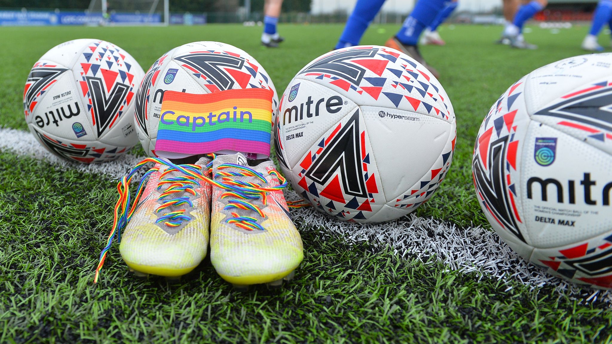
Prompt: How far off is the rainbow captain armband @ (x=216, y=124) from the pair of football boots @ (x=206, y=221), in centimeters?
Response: 15.4cm

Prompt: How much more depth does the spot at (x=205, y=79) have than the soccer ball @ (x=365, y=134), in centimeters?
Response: 10.7cm

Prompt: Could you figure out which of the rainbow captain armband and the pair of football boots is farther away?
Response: The rainbow captain armband

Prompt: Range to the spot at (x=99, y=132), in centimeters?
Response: 81.1cm

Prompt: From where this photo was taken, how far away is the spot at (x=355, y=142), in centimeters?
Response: 61.4cm

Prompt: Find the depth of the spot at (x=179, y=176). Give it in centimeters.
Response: 63.2cm

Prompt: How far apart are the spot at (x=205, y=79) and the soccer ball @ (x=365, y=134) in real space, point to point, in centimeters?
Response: 24.9cm

